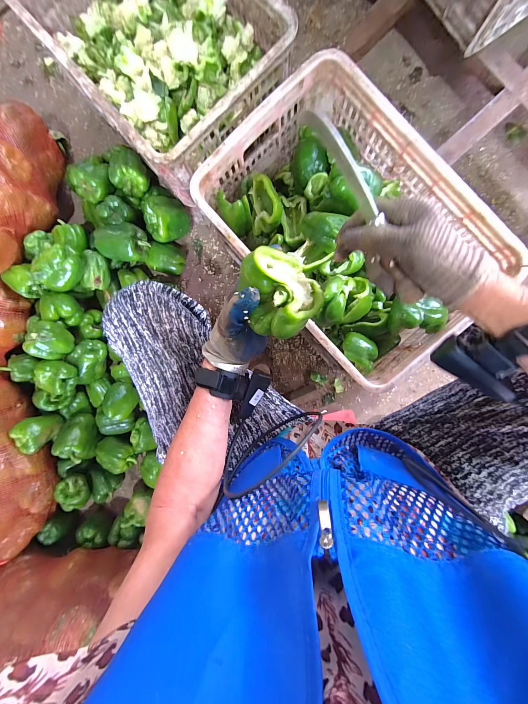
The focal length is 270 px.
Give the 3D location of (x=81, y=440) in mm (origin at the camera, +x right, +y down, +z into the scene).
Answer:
(-454, 221, 670)

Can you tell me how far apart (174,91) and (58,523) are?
43.88 inches

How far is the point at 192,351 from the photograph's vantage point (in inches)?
16.38

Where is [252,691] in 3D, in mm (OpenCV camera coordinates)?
(-6, 181, 143)

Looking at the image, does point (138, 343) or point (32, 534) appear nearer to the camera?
point (138, 343)

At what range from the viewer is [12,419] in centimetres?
68.7

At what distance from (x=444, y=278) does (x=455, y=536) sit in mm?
204

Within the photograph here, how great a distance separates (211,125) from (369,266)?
45.3 cm

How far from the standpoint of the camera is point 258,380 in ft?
1.272

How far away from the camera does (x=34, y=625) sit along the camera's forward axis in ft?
1.949

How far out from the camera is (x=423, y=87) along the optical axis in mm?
710

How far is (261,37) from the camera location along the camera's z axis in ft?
1.798

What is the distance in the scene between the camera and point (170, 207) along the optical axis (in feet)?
2.229

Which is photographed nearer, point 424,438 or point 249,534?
point 249,534

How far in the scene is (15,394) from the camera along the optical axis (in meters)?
0.710

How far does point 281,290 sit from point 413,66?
88.0 centimetres

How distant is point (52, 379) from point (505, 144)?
1.292 metres

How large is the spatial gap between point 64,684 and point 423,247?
386 mm

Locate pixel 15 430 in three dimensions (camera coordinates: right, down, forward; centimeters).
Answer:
(-59.2, 18.7, 64.2)

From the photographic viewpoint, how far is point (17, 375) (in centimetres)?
68.3

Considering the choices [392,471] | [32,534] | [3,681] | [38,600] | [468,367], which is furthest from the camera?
[32,534]

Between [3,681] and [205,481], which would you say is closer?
[3,681]

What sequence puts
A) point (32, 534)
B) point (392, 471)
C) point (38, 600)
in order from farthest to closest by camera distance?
point (32, 534) → point (38, 600) → point (392, 471)
